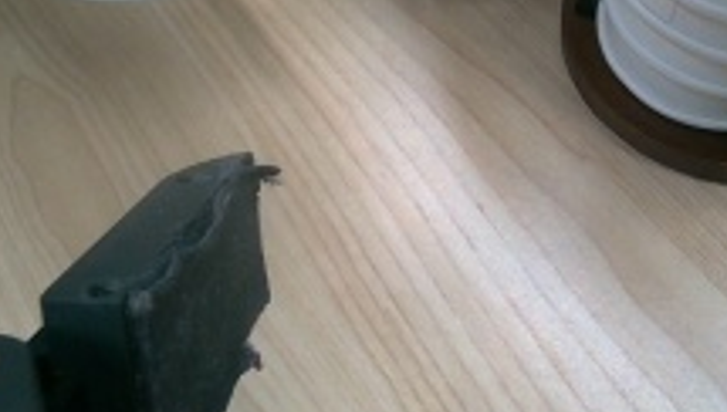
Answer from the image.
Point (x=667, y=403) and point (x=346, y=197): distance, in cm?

10.4 cm

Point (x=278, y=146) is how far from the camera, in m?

0.232 m

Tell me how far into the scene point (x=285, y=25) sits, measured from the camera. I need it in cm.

25.3 cm

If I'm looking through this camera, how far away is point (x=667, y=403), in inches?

6.9 in

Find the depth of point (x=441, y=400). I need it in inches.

7.4 in

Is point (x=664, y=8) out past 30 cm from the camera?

no

